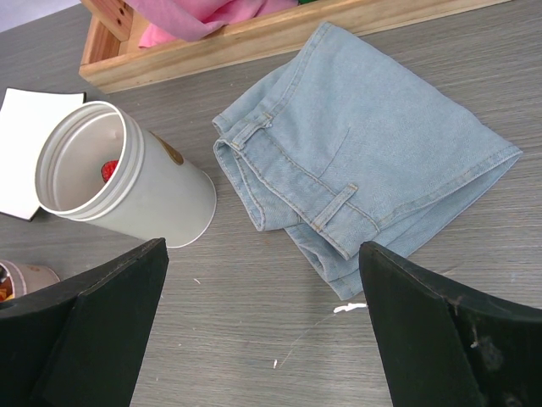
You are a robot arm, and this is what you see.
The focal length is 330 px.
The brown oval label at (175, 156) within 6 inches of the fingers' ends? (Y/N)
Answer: N
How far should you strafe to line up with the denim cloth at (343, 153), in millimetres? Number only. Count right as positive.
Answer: 82
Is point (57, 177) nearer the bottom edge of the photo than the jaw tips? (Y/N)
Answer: N
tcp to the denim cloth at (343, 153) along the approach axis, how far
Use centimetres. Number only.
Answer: 18.2
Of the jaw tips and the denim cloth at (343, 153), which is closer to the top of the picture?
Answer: the denim cloth at (343, 153)
